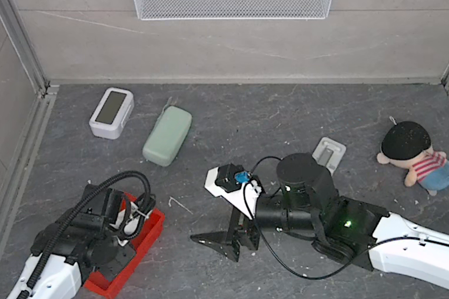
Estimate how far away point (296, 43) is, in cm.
117.1
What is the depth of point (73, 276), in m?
0.543
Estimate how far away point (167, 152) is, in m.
1.034
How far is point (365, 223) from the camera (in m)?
0.572
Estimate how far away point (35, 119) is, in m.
1.209
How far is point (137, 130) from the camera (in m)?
1.130
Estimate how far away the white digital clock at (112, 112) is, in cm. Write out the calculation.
Edges: (100, 137), (125, 88)
True size ~ 14.7 cm
Size in the image = sqrt((125 - 100)**2 + (137 - 88)**2) = 55 px
Focal length ~ 430 px
Distance = focal length * true size / size in the image = 430 * 14.7 / 55 = 114.9 cm
